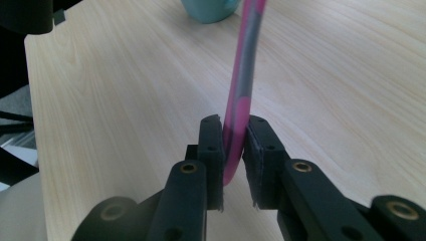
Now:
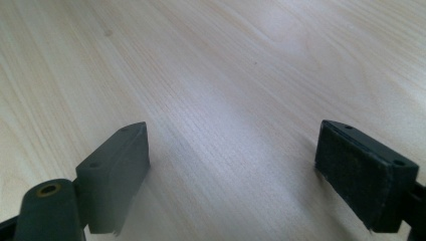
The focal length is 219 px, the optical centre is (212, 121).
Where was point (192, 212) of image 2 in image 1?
out of view
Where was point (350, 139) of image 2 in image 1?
on the gripper
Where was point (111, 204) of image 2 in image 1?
on the gripper
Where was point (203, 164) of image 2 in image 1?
out of view
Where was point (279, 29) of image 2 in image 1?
[348, 155]
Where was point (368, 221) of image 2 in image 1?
on the gripper
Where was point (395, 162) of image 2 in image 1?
on the gripper
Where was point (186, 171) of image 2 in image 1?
out of view
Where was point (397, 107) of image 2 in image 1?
out of view
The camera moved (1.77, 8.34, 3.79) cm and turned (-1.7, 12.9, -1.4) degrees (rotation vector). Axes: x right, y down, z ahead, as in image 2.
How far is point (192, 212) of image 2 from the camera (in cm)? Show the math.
Match in image 1: out of view, so can't triangulate
Depth ~ 9.5 cm
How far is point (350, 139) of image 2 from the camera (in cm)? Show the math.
Match in image 1: it moves with the camera, so can't triangulate
Depth ~ 7.3 cm
